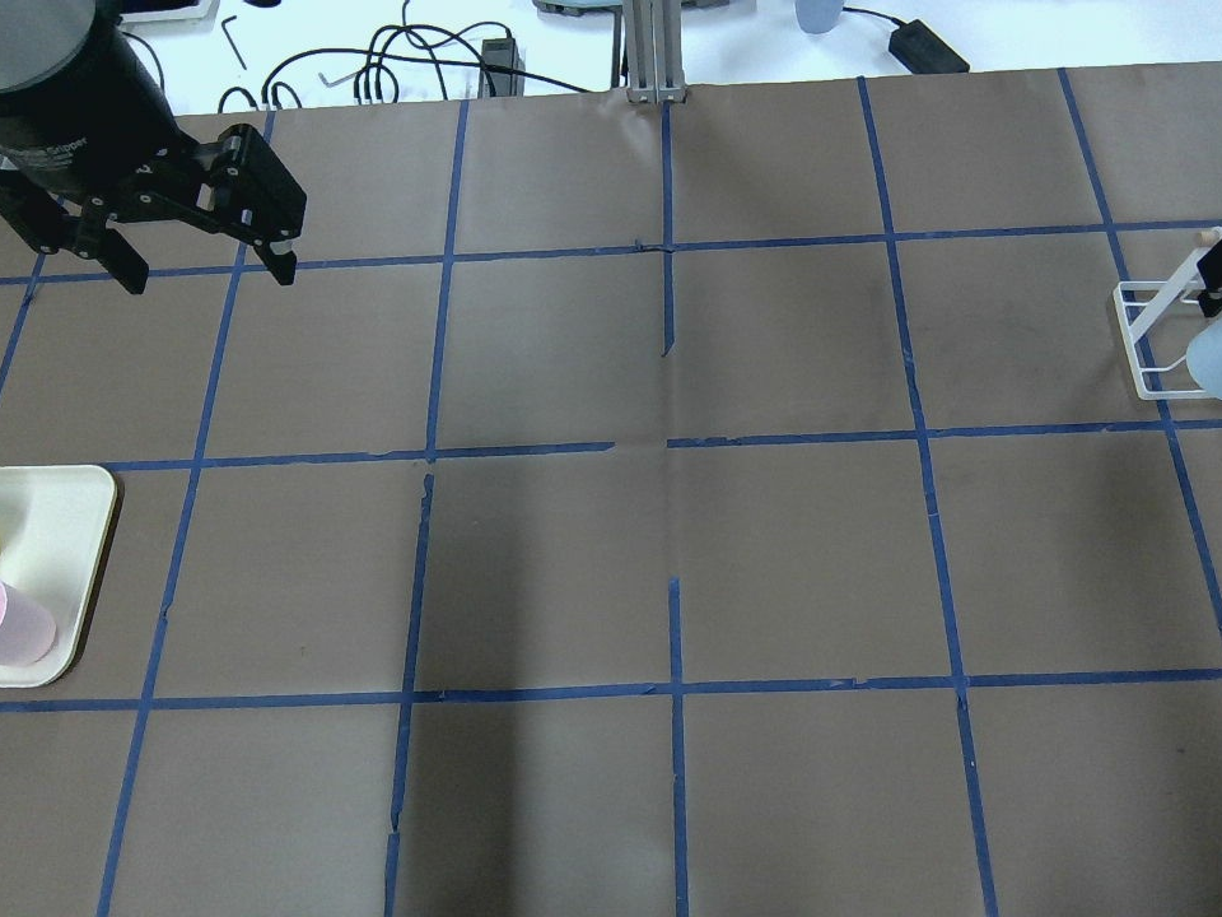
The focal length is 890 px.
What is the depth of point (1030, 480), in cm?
84.7
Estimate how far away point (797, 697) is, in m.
0.777
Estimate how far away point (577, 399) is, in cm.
91.0
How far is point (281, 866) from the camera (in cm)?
74.1
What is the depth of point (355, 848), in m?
0.744
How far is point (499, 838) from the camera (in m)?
0.743
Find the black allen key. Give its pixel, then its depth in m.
(223, 26), 1.288 m
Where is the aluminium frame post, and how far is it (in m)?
(654, 56), 1.002 m
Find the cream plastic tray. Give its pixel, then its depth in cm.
(50, 524), 87.8 cm
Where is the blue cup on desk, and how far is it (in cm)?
(817, 17), 118.7 cm
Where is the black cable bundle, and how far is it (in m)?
(393, 43), 1.231 m
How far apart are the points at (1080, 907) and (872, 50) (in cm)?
102.2
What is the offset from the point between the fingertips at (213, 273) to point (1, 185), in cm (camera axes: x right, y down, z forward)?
-6.2, -2.6, -8.9
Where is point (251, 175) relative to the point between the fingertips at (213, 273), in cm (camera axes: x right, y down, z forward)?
6.3, -3.0, -9.0
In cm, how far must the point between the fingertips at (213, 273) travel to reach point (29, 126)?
15.9
